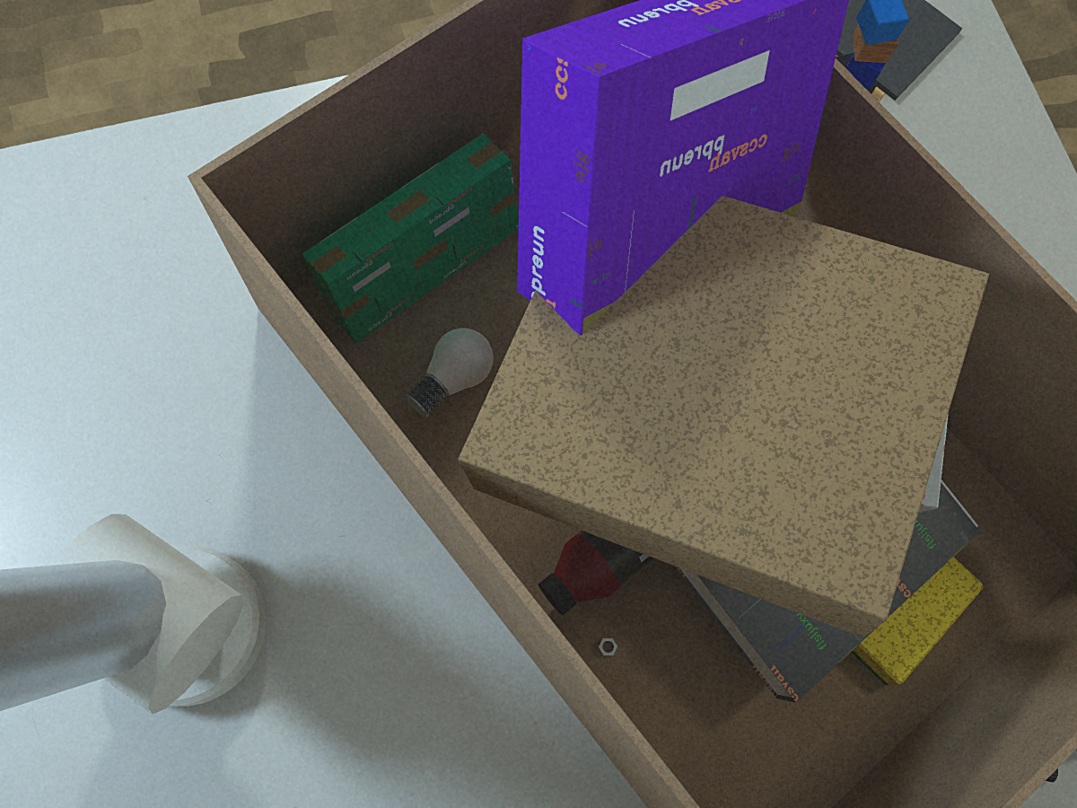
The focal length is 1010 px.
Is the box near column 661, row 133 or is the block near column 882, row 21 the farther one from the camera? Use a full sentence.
Between the box near column 661, row 133 and the block near column 882, row 21, the more distant from the lens is the block.
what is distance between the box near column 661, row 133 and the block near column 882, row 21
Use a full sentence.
Going straight from the box near column 661, row 133 to the block near column 882, row 21 covers 35.5 centimeters.
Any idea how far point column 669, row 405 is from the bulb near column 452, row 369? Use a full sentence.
From point column 669, row 405 to the bulb near column 452, row 369 it is 24.4 centimeters.
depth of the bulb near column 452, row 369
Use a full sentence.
The range from the camera to the bulb near column 452, row 369 is 79.6 centimeters.
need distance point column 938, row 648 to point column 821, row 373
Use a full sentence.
The distance separating point column 938, row 648 and point column 821, row 373 is roughly 32.5 centimeters.
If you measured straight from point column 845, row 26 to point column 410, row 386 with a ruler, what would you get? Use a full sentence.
The Euclidean distance from point column 845, row 26 to point column 410, row 386 measures 54.3 centimeters.
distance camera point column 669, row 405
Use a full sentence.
Point column 669, row 405 sits 60.2 centimeters from the camera.
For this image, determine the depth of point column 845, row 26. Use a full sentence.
The z-distance from the camera to point column 845, row 26 is 96.1 centimeters.
